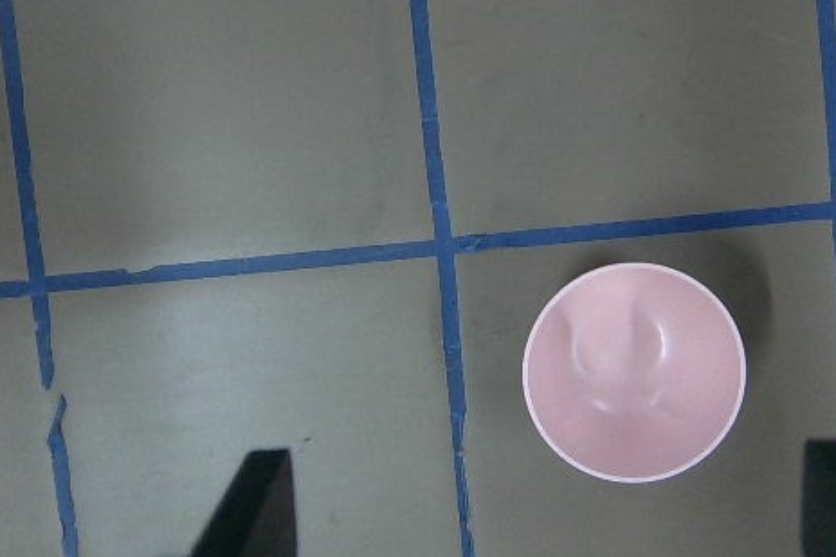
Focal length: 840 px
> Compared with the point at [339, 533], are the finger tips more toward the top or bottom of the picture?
top
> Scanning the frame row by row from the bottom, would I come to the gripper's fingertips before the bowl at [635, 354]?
yes
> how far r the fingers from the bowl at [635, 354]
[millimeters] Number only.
347
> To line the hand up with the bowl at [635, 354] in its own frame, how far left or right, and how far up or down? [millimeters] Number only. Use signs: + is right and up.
76, -89
